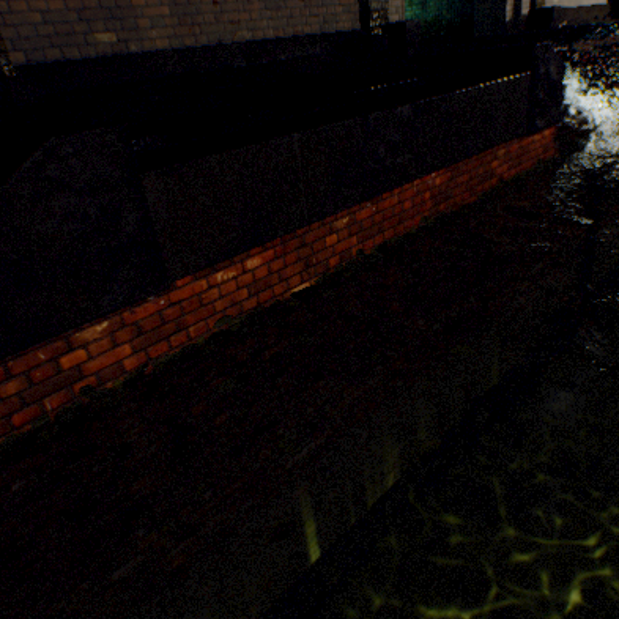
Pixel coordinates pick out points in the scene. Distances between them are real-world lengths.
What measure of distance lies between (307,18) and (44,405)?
5602 mm

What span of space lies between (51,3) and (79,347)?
10.8ft

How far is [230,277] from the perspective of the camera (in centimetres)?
364

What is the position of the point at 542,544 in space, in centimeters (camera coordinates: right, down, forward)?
(278, 281, 593)

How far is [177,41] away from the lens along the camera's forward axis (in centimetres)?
526

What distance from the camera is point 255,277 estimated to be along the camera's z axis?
3.81 m

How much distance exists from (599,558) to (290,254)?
5159mm

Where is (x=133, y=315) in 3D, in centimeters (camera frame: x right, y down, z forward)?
(-111, 4, 318)

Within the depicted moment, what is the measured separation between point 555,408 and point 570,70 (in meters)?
4.75

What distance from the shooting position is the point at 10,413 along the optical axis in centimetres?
280

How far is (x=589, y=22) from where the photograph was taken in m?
11.3

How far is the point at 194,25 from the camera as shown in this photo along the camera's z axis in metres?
5.35

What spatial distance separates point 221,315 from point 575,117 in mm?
6963

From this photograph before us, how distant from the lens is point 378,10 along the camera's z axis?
22.6 feet

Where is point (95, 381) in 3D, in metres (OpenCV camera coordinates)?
(-1.32, 0.45, 3.10)

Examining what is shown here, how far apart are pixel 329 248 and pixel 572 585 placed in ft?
15.4

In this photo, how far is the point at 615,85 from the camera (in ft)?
26.7

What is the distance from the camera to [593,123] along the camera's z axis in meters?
8.35
